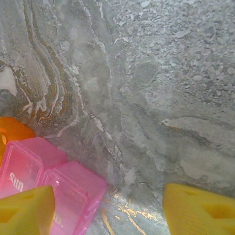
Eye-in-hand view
1. If the end effector wanted to touch the containers at pixel (46, 179), how should it shift along each of its own axes (meters)? A rough figure will do.
left by 0.03, up by 0.00, forward by 0.01
